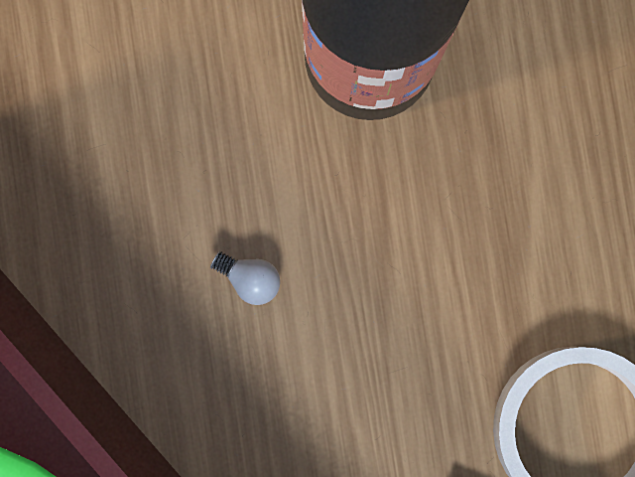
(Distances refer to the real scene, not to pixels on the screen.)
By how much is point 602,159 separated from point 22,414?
1.182 feet

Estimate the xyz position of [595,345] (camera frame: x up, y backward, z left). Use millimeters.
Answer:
(-61, -739, -158)

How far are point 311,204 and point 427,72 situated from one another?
5.16 inches

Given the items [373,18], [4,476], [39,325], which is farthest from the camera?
[39,325]

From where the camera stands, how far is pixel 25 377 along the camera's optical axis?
0.619m

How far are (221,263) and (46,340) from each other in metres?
0.104

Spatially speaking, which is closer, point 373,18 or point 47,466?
point 373,18

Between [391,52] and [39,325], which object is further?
[39,325]

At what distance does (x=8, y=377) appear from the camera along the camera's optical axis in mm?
735

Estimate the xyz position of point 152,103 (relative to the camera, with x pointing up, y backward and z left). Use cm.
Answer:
(7.7, -74.8, 9.5)

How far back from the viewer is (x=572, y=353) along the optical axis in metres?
0.715

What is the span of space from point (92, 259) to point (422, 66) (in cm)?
23.9

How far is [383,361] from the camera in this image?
0.739 m

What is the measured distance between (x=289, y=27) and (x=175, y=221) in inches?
5.09

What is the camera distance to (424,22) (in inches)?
21.49

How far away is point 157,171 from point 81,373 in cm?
12.2

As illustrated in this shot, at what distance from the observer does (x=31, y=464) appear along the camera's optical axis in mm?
634

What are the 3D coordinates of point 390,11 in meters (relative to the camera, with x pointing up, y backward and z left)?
(0.093, -0.534, -0.030)

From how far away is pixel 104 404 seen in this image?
0.702 metres

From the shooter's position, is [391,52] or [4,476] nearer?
[391,52]

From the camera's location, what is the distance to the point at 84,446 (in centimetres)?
61.7

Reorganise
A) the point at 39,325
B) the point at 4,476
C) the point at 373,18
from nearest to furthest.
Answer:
1. the point at 373,18
2. the point at 4,476
3. the point at 39,325

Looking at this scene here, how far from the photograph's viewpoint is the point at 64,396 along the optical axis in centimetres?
63.2
